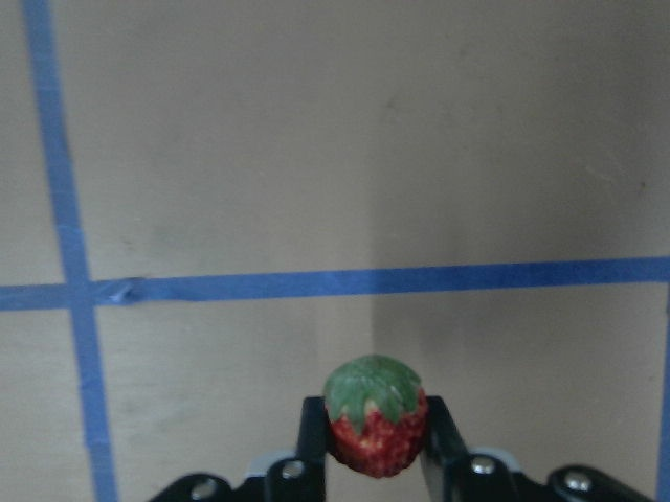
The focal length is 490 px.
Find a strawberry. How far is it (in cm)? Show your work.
Position in the image: (373, 394)
Opposite edges: (371, 356), (383, 475)
Apparent span = √((383 − 371)² + (475 − 356)²) = 120 px
Actual span ≈ 3.6 cm
Depth = focal length × actual span ÷ apparent span = 490 × 3.6 ÷ 120 = 14.7 cm
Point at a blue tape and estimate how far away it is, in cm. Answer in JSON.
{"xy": [91, 413], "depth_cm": 19.2}
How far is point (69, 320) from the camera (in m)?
0.186
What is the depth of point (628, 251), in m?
0.187
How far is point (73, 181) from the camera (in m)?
0.178
